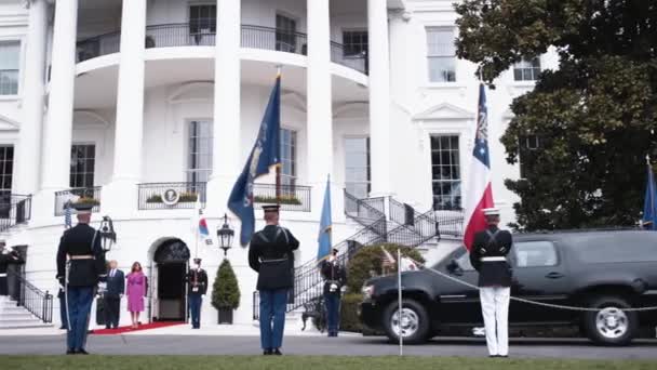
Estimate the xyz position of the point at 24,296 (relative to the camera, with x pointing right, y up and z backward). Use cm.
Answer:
(-971, -357, -2384)

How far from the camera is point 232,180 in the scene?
23.0 meters

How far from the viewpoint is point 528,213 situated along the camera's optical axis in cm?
2061

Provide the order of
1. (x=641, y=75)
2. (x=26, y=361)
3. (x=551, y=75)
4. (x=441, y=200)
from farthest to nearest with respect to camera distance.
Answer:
(x=441, y=200)
(x=551, y=75)
(x=641, y=75)
(x=26, y=361)

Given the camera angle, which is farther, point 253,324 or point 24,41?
point 24,41

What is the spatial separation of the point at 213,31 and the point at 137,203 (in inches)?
281

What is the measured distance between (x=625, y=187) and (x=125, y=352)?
1297 centimetres

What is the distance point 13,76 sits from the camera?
31.1 m

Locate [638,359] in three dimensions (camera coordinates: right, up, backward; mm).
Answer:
(3657, -2061, -8820)

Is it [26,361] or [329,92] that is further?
[329,92]

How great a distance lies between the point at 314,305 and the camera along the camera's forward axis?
741 inches

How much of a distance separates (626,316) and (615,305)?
0.72 feet

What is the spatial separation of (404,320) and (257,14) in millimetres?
17569

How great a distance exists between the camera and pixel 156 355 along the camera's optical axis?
30.0ft

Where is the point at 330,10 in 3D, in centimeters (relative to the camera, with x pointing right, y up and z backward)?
(7, 702, -3005)

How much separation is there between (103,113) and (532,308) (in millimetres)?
22114

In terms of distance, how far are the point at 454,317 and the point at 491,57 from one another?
8.03m

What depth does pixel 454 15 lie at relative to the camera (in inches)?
1218

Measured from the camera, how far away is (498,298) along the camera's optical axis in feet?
30.5

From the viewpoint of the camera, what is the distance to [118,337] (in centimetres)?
1582

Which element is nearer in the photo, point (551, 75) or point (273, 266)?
point (273, 266)

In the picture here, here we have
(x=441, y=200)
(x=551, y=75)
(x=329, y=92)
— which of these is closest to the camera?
(x=551, y=75)

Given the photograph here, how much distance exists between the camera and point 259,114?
26859mm
